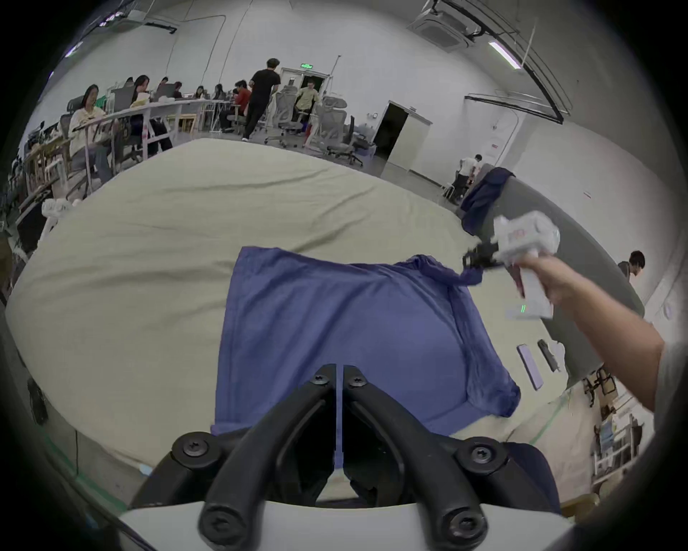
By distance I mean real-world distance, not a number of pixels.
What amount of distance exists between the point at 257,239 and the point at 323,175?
0.616 meters

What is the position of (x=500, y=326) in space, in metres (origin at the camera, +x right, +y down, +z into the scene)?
(0.500, 0.159, 0.514)

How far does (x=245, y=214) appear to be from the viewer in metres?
0.453

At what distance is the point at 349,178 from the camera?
3.224 feet

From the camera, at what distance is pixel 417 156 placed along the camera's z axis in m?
6.249

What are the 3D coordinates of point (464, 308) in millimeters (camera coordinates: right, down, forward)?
(294, 77, 440)

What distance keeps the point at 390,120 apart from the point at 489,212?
649.4 centimetres

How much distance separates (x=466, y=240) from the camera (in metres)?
0.998

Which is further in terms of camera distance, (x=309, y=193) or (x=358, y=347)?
(x=309, y=193)

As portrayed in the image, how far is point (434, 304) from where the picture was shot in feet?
1.475

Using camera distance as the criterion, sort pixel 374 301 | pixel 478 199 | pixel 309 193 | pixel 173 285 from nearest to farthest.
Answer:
pixel 173 285
pixel 374 301
pixel 309 193
pixel 478 199

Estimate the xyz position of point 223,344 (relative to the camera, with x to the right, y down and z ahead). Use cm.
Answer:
(-16.2, 9.1, 23.5)

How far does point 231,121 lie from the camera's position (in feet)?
10.271

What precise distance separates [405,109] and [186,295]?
7.706m

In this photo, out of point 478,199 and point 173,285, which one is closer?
point 173,285

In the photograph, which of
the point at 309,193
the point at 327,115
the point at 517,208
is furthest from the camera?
the point at 327,115

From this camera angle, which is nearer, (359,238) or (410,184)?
(359,238)

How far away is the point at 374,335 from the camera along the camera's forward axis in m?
0.335

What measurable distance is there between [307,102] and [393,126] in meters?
4.206

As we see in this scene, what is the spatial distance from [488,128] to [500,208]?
26.612ft

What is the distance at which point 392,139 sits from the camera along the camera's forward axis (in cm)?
591.9

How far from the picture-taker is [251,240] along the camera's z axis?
15.59 inches

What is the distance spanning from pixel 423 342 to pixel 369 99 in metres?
7.271
